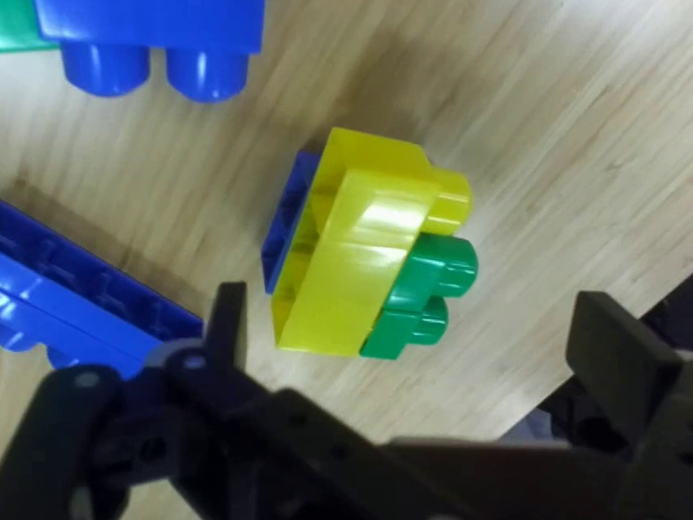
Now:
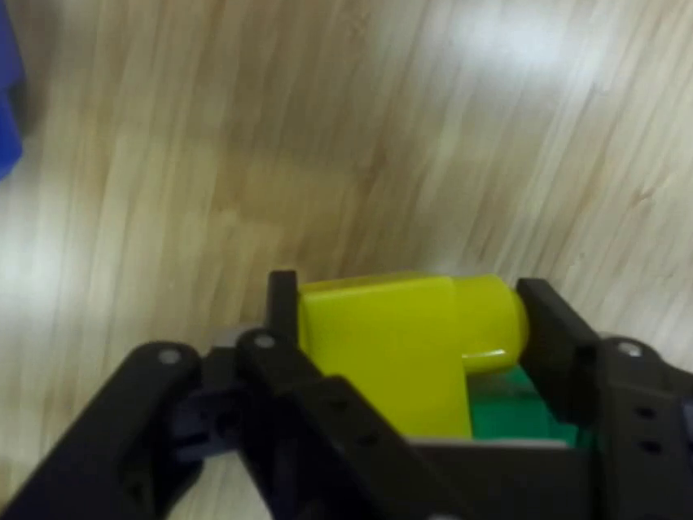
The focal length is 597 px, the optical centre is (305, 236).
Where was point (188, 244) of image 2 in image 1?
[309, 122]
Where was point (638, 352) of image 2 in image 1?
on the gripper
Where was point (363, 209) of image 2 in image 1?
[427, 128]
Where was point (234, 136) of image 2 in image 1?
[362, 60]
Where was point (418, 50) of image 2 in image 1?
[500, 34]
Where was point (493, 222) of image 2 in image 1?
[509, 159]
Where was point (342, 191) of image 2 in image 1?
[418, 113]
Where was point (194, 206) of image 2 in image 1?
[321, 99]
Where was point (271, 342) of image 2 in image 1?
on the gripper
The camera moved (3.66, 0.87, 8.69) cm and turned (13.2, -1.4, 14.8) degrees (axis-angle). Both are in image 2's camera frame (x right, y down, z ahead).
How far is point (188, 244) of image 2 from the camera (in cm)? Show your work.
Match in image 1: (309, 122)
Lens distortion: small
With the camera's turn undone = (309, 122) rotated by (-13.2, 1.4, -14.8) degrees = (312, 260)
Disparity in x = 312 - 188 = 124 px
Pixels from centre = 312 - 305 = 7 px
Depth = (focal length * move right - pixels from centre * move ahead) / disparity = (597 * 3.66 - 7 * 8.69) / 124 = (2185.02 - 60.83) / 124 = 2124.19 / 124 = 17.1 cm
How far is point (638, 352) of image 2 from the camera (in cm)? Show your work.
Match in image 1: it moves with the camera, so can't triangulate
Estimated depth ≈ 12.3 cm
